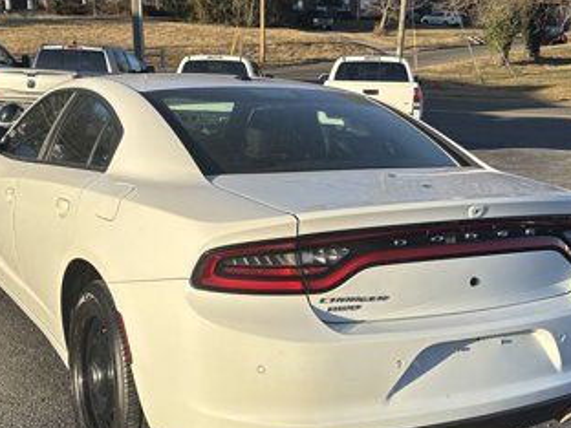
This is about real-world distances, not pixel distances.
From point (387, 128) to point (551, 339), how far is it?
1462 millimetres

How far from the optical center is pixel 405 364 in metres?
2.90

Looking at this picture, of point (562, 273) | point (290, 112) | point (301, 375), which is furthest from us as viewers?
point (290, 112)

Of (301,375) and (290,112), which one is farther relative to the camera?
(290,112)

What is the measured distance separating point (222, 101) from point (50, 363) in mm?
1709

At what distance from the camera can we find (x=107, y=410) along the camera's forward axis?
350 cm

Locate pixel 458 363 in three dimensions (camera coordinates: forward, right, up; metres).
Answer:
(3.01, 0.58, -0.50)

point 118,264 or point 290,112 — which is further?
point 290,112

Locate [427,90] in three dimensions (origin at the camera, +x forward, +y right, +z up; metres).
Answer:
(35.37, 5.60, 4.90)

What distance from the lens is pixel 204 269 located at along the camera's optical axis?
2.87 m

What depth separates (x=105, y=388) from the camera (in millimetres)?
3479

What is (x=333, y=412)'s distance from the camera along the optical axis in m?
2.84

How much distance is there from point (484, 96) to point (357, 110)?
29387 mm

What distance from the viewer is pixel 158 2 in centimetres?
6763

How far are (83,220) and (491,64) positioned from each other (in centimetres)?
4239

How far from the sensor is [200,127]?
3.84m

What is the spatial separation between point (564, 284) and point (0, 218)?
3074 mm

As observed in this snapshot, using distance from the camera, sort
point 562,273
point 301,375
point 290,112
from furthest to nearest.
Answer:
1. point 290,112
2. point 562,273
3. point 301,375

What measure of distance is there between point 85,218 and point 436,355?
1.56 meters

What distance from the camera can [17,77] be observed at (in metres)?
15.0

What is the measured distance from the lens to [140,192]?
338 centimetres

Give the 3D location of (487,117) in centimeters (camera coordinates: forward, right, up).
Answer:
(2342, 528, 252)
